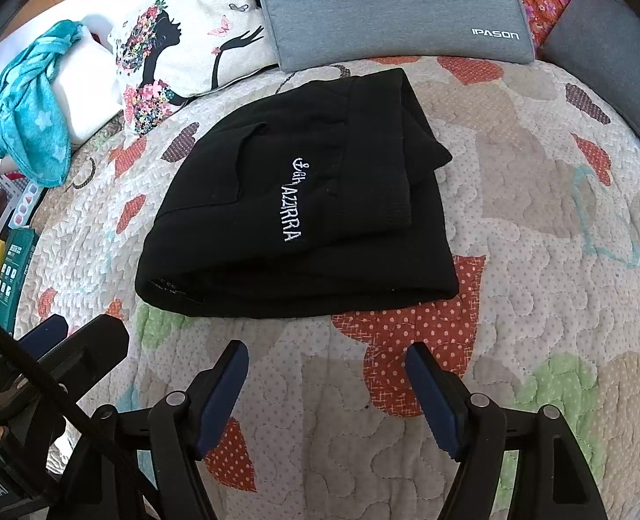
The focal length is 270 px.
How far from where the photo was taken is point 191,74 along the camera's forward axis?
332mm

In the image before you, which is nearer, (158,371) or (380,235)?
(380,235)

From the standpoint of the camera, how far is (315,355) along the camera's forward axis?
0.138 m

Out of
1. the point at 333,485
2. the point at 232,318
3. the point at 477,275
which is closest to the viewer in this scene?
the point at 333,485

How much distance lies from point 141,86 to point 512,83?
0.581 meters

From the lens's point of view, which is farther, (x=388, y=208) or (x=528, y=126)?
(x=528, y=126)

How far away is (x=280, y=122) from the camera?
0.177m

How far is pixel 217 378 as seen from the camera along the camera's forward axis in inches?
3.31

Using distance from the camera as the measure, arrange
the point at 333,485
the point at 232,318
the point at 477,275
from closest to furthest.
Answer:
the point at 333,485
the point at 477,275
the point at 232,318

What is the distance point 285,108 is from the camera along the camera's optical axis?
0.604 feet

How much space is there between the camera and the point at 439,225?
0.432 feet

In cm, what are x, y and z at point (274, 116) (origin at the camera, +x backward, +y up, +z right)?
(-18.1, 10.8, -3.5)

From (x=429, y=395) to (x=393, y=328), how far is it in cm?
5.3

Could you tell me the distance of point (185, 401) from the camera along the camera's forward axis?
0.069 m

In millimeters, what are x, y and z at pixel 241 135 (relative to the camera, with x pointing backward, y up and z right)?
(-170, 88, -55)

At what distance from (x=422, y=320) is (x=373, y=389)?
44 mm

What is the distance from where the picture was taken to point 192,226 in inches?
5.59

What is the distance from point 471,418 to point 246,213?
133mm

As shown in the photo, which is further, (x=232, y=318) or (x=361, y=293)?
(x=232, y=318)

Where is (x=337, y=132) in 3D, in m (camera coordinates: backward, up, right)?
(-0.163, 0.084, 0.011)

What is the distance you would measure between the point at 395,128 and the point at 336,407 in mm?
168

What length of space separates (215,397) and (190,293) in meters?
0.093

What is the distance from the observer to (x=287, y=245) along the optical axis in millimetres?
124
